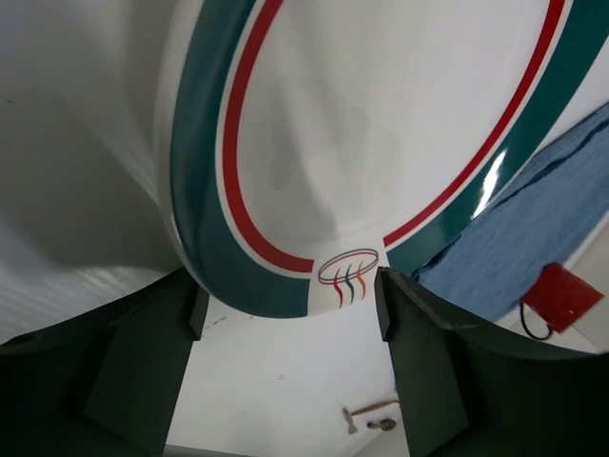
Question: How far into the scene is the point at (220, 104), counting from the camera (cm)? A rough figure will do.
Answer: 9

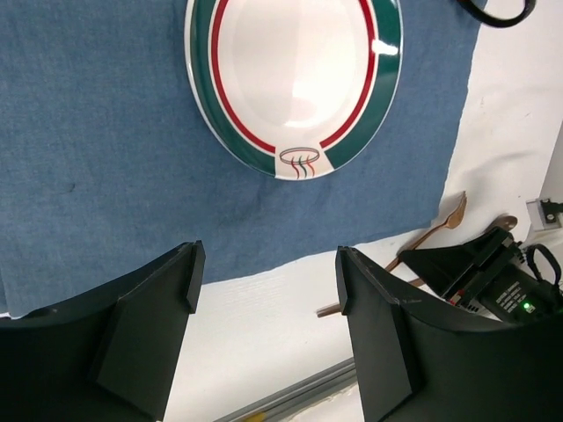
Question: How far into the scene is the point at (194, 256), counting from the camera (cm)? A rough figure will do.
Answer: 15

